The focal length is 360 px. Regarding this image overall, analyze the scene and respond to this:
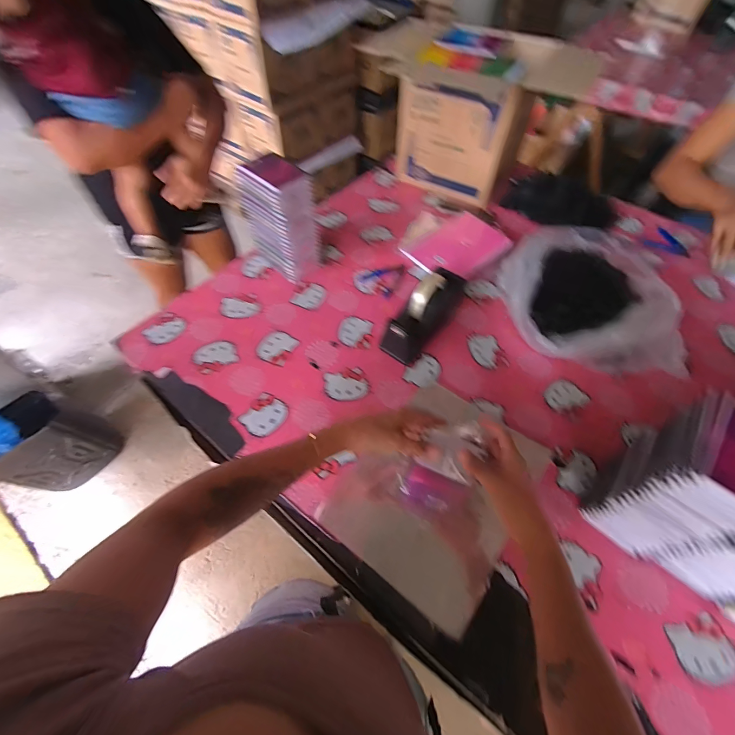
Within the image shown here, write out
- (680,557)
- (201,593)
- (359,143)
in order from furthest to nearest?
1. (359,143)
2. (201,593)
3. (680,557)

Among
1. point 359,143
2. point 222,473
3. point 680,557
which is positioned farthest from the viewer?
point 359,143

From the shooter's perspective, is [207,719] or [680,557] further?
[680,557]

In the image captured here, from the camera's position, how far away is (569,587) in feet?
1.200

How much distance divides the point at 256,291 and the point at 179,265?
0.652 meters

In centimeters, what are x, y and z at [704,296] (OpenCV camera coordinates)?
(83.4, -17.6, 88.4)

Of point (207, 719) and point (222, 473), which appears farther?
point (222, 473)

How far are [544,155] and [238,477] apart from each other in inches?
104.93

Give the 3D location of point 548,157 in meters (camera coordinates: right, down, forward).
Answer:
(1.138, -1.319, 2.246)

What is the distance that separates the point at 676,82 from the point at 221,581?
317.9cm

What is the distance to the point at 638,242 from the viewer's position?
99.8 cm

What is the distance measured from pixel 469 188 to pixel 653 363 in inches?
26.34

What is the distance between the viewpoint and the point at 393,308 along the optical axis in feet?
2.689

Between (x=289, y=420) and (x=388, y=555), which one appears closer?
(x=388, y=555)

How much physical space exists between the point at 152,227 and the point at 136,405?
990 mm

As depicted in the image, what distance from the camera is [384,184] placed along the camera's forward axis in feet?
3.589

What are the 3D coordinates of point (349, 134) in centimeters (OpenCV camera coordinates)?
(-11.5, -152.9, 234.5)

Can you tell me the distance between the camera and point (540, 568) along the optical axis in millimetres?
392

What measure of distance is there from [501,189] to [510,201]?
0.080 metres

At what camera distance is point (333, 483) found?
0.601 m

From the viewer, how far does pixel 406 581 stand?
54.9cm

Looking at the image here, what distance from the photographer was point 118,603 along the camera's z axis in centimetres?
26.8

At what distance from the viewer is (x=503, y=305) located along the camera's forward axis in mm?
806
